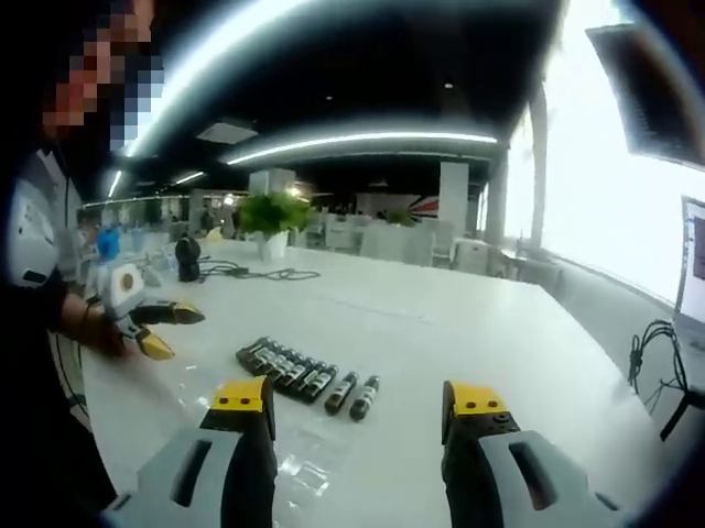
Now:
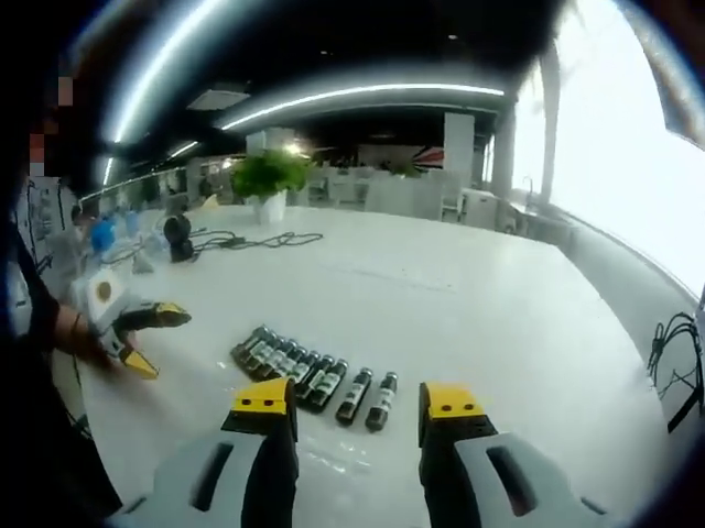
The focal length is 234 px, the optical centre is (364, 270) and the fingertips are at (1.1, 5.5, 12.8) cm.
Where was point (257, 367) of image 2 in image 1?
[260, 366]
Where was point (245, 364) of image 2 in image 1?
[249, 363]
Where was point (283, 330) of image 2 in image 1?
[283, 342]
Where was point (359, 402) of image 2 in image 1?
[346, 394]
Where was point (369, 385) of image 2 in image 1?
[355, 384]
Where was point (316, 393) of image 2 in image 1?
[310, 386]
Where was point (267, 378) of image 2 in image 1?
[264, 374]
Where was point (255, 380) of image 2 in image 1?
[256, 376]
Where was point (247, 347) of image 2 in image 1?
[251, 350]
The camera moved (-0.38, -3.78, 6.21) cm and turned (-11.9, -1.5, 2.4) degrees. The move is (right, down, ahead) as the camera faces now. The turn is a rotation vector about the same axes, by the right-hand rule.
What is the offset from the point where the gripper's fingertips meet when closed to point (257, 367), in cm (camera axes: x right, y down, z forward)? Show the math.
In image 1: (260, 366)
Lens distortion: significant, but it mostly cancels in the depth
Corrected for the turn = (260, 366) rotated by (11.9, 1.5, -2.4) degrees = (276, 316)
Disparity in y = 316 - 367 = -51 px
Pixels from centre = 316 - 270 = 46 px
Depth = (focal length * move down - pixels from centre * move ahead) / disparity = (234 * (-3.78) - 46 * 6.21) / (-51) = (-884.52 - 285.66) / (-51) = -1170.18 / (-51) = 22.9 cm
Right of the camera: about -12.2 cm
Down from the camera: about 11.1 cm
From the fingertips = (right, down, depth) - fingertips = (-12.2, 11.1, 22.9) - (1.1, 5.5, 12.8) = (-13.3, 5.6, 10.1) cm
Between the fingers? no
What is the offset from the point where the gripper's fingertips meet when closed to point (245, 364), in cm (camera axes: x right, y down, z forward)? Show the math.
In image 1: (249, 363)
Lens distortion: significant, but it mostly cancels in the depth
Corrected for the turn = (249, 363) rotated by (11.9, 1.5, -2.4) degrees = (266, 314)
Disparity in y = 314 - 364 = -50 px
Pixels from centre = 314 - 270 = 44 px
Depth = (focal length * move down - pixels from centre * move ahead) / disparity = (234 * (-3.78) - 44 * 6.21) / (-50) = (-884.52 - 273.24) / (-50) = -1157.76 / (-50) = 23.2 cm
Right of the camera: about -14.0 cm
Down from the camera: about 11.1 cm
From the fingertips = (right, down, depth) - fingertips = (-14.0, 11.1, 23.2) - (1.1, 5.5, 12.8) = (-15.1, 5.6, 10.4) cm
Between the fingers? no
